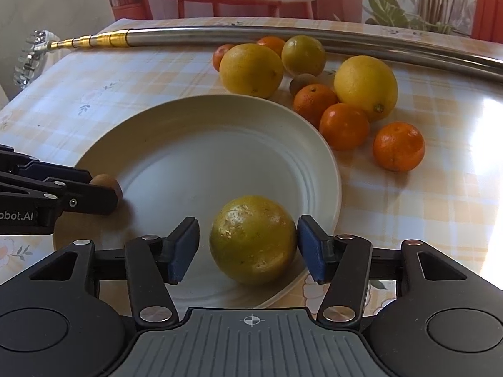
On a mirror-reversed display of this view, which side of the lemon at (x=365, y=83) would the yellow-green round fruit at (x=254, y=235) show up on, left or right? Format: JSON
Answer:
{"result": "right"}
Measured horizontally, which is nearer the right border of the photo: the yellow-green round fruit at (x=254, y=235) or the tangerine at (x=398, y=147)? Format: JSON
Answer:
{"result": "the tangerine"}
In a camera coordinate system whose z axis points into the scene, would the yellow-green round fruit at (x=254, y=235) sit at a higher z than the tangerine at (x=398, y=147)? Format: JSON
Answer:
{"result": "no"}
Trimming the picture strip by strip from its bottom, does the tangerine at (x=398, y=147) survive longer than the yellow-green round fruit at (x=254, y=235)? Format: JSON
Answer:
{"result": "yes"}
Which side of the tangerine at (x=398, y=147) would you tap to send it away from the middle of the picture, right or left? Format: JSON
Answer:
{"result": "left"}
Were both items moved onto the same ray from the camera without changing their distances, which would be the occluder, the yellow-green round fruit at (x=254, y=235) or the tangerine at (x=398, y=147)? Format: JSON
Answer:
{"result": "the yellow-green round fruit"}
